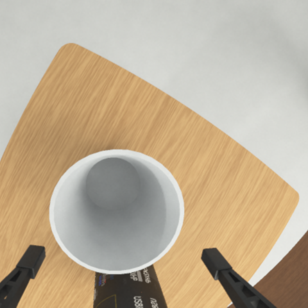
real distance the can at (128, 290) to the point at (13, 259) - 6.5 inches
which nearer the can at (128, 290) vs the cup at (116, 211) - the can
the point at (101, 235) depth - 7.3 inches
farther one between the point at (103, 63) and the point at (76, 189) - the point at (103, 63)
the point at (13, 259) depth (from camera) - 8.6 inches
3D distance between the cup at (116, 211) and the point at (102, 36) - 7.4 inches
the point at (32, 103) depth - 8.2 inches
